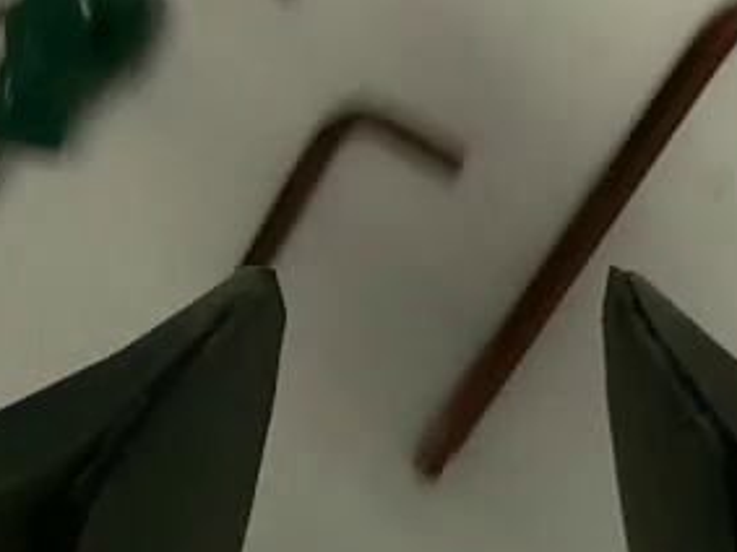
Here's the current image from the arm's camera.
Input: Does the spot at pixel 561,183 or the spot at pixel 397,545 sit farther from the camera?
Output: spot at pixel 397,545
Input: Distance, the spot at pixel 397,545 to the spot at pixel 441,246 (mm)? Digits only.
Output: 103
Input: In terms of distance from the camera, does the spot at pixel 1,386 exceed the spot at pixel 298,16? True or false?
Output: true
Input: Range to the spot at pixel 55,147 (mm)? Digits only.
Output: 293
